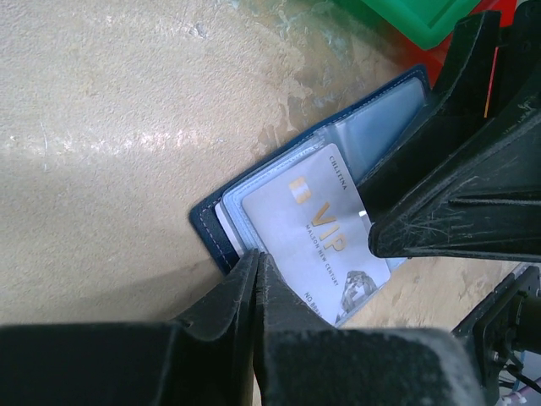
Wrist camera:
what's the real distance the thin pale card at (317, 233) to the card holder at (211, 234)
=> 0.051 m
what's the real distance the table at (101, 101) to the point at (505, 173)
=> 0.153 m
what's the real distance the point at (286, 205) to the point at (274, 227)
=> 0.012 m
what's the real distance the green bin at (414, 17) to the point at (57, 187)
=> 0.186 m
